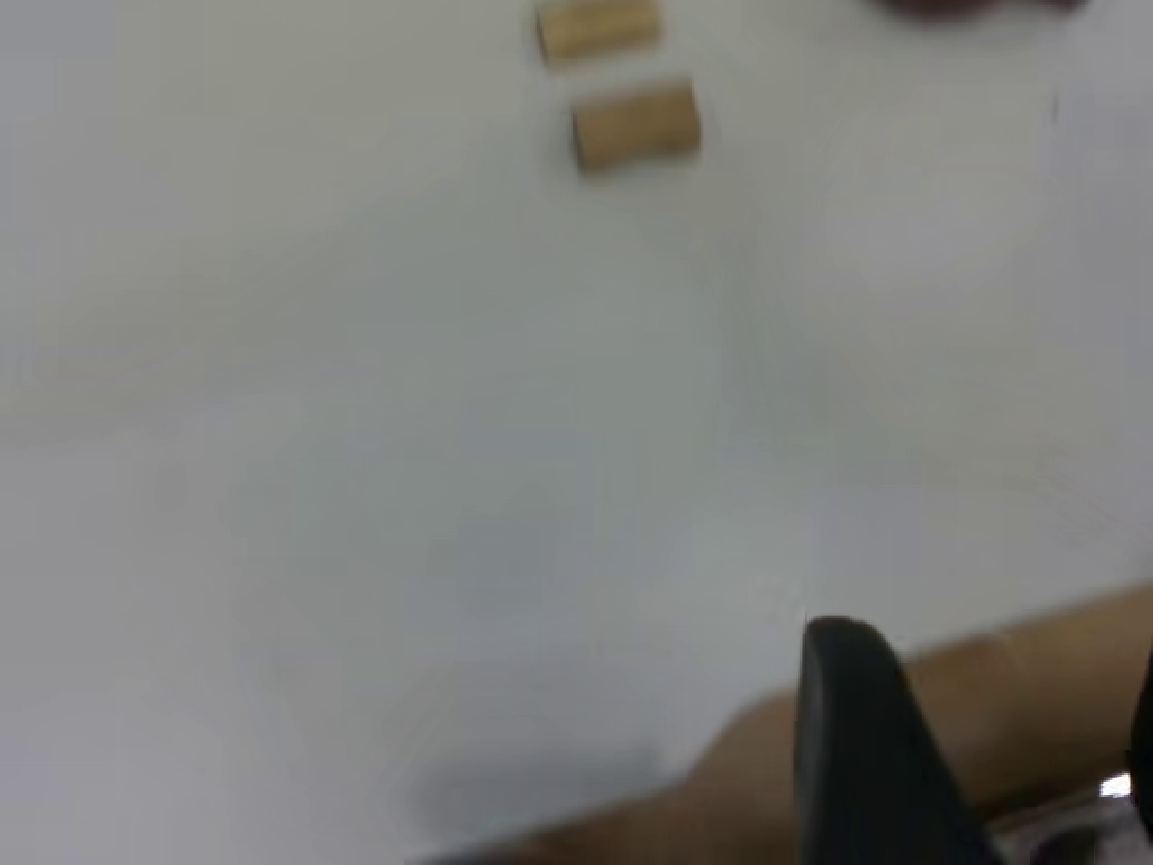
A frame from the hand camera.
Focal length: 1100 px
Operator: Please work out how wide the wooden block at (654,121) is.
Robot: 3.0 cm.
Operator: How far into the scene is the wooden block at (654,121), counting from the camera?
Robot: 55.0 cm.
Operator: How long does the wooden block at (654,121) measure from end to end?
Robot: 6.2 cm.
